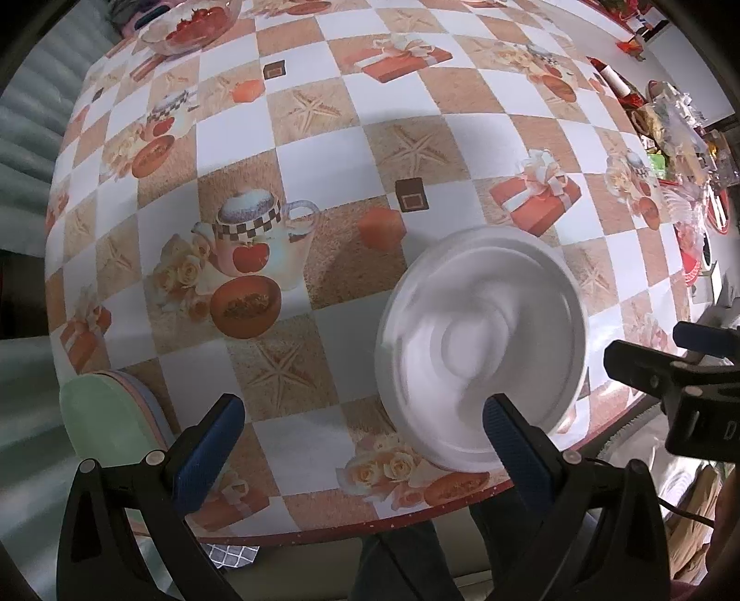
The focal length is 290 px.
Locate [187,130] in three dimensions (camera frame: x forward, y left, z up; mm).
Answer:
(170, 150, 156)

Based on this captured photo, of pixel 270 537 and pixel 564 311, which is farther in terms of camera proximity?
pixel 270 537

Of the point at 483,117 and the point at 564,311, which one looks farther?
the point at 483,117

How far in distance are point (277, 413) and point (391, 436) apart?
7.7 cm

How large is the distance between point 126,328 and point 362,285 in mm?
194

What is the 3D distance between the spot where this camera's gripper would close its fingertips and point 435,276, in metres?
0.063

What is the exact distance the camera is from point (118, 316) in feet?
0.564

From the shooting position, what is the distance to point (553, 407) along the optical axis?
139 millimetres

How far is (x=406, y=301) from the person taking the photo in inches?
4.95

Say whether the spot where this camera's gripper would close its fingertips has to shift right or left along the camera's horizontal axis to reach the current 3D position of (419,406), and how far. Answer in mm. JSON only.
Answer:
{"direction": "right", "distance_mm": 29}

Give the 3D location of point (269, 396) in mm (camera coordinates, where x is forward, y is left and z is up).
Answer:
(177, 63, -54)

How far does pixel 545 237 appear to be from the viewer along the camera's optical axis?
0.180 m

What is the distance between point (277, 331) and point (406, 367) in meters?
0.087

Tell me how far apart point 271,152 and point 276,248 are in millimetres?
74

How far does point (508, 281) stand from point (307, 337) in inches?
5.06

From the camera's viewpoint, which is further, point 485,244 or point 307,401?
point 307,401

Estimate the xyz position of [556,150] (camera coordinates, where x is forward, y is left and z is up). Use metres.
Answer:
(0.179, -0.169, 0.145)

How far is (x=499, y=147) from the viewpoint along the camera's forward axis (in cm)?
17.7

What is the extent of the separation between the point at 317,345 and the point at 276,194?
104 mm

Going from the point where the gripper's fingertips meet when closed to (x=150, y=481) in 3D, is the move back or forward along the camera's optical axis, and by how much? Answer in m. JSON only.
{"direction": "back", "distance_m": 0.080}

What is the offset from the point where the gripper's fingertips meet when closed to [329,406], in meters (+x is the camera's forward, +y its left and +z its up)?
(0.047, 0.023, -0.025)

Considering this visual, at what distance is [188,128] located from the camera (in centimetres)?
17.0

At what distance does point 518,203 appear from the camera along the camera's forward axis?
0.587 ft

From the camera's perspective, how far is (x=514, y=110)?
0.178 m

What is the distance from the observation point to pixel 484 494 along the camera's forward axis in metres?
0.181
